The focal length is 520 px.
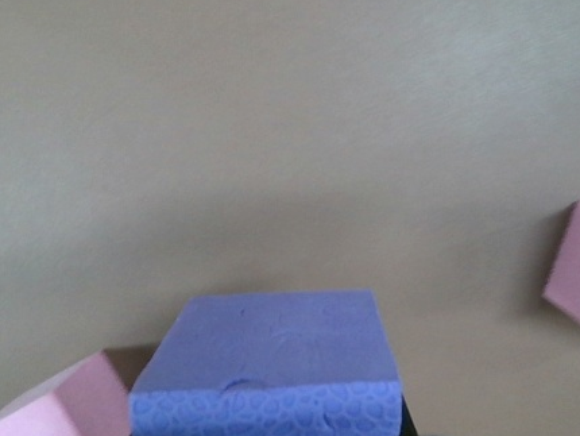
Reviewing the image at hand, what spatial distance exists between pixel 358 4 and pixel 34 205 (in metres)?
0.226

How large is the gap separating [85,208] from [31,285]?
0.200ft

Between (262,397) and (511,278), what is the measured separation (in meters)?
0.239

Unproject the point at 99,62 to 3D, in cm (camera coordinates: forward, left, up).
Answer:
(30.9, 11.1, 9.1)

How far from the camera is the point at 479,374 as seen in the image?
31.3 cm

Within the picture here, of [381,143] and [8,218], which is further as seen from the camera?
[8,218]

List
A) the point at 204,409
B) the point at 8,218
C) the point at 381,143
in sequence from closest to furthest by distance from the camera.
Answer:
the point at 204,409
the point at 381,143
the point at 8,218

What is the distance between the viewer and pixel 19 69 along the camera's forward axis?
1.030ft

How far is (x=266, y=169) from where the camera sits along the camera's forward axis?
1.011ft

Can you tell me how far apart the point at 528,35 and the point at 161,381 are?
273 mm

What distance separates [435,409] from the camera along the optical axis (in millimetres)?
319

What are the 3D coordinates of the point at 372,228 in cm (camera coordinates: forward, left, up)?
(30.7, -4.9, -0.6)

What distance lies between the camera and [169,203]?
1.036 feet

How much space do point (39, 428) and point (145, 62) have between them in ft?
0.675

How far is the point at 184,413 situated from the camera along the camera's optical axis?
11.0 centimetres

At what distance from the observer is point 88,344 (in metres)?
0.334

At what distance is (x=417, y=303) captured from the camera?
31.1 centimetres

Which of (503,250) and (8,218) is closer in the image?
(503,250)

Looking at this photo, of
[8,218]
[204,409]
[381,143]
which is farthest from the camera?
[8,218]

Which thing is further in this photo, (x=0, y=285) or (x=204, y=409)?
(x=0, y=285)

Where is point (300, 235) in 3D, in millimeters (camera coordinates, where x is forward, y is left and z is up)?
(312, -6, -10)

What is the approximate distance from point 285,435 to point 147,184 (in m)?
0.232

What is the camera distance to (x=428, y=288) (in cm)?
30.9
